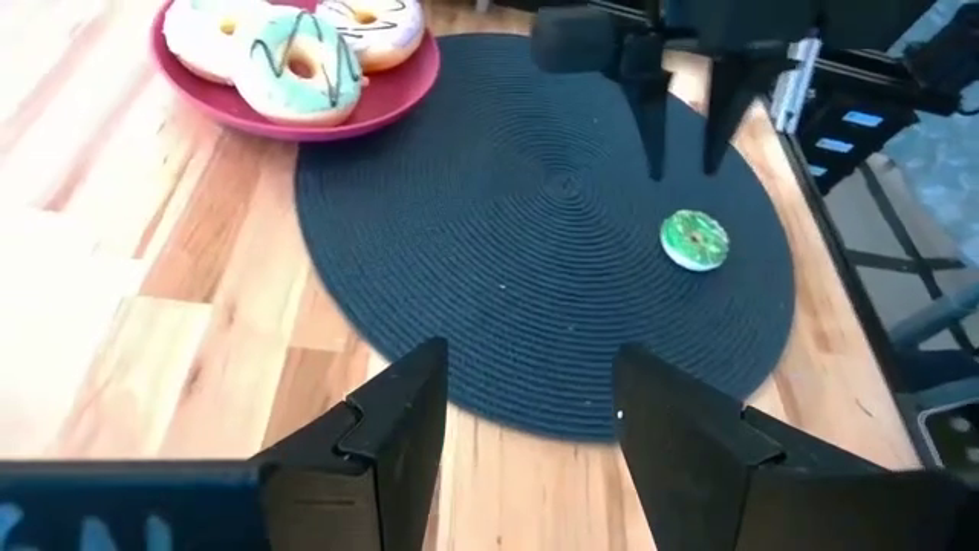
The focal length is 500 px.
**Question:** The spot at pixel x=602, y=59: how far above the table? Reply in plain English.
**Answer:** It's 11.6 cm up.

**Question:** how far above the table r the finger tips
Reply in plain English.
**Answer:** The tips are 16.4 cm up.

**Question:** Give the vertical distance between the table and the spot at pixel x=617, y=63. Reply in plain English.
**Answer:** It's 11.4 cm up.

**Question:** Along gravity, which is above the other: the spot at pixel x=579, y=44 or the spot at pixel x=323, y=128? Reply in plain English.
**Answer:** It's the spot at pixel x=579, y=44.

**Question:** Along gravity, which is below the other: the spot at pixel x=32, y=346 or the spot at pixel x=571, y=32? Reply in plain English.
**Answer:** The spot at pixel x=32, y=346 is lower.

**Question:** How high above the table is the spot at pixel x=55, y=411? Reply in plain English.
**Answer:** It's 0.0 cm up.

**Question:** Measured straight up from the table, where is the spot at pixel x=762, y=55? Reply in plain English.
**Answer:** It's 14.0 cm up.

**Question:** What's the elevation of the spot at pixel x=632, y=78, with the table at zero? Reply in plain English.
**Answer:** Its height is 11.1 cm.

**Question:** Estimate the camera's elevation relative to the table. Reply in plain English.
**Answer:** It's 26.1 cm up.

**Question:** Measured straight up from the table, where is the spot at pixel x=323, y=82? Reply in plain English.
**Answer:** Its height is 3.7 cm.

